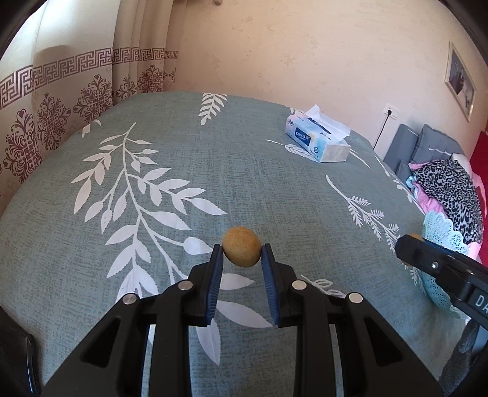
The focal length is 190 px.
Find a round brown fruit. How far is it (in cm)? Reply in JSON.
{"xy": [241, 244], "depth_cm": 11.6}
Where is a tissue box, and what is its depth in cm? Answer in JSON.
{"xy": [302, 129], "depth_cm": 34.2}
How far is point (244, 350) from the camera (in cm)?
10.7
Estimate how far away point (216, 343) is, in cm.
10.8
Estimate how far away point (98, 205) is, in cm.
16.5
